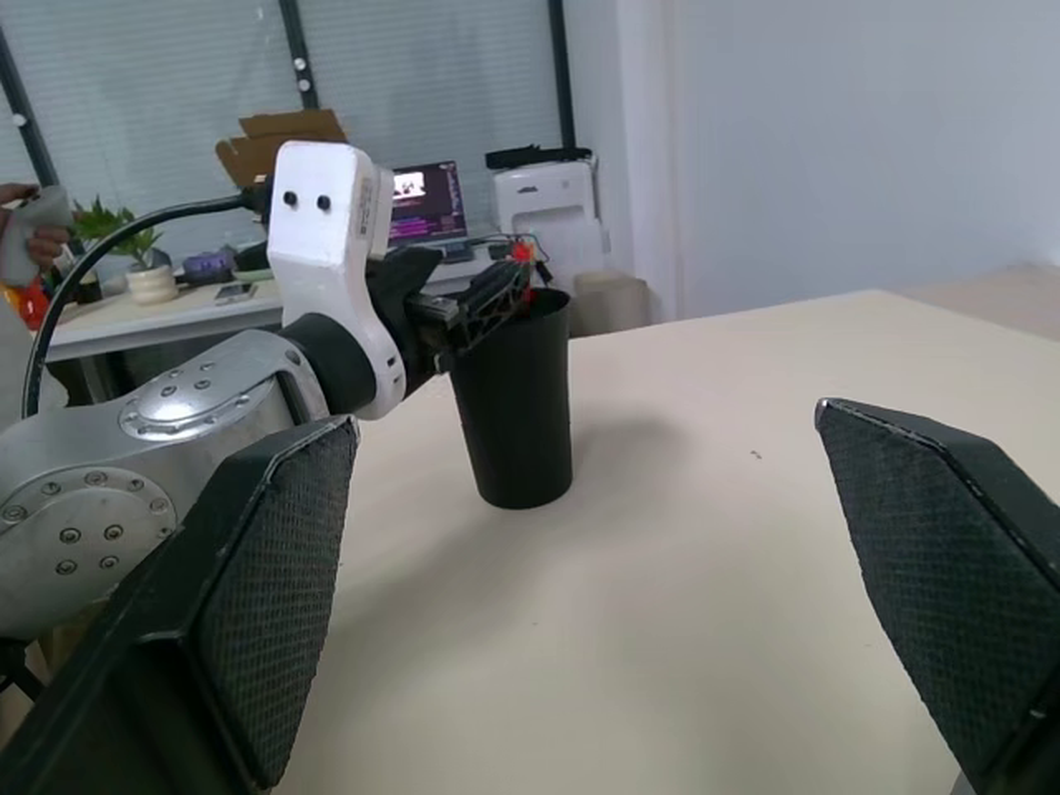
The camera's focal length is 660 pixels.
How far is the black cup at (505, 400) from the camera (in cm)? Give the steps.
True size ≈ 6.0 cm
Endpoints: (458, 401), (569, 399)
Size in the image = √((569 - 458)² + (401 - 399)²) = 111 px
Distance from the camera = focal length × true size / size in the image = 660 × 6.0 / 111 = 35.7 cm
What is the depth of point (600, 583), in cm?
31.8
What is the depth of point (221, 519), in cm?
6.6
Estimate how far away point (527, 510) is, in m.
0.388
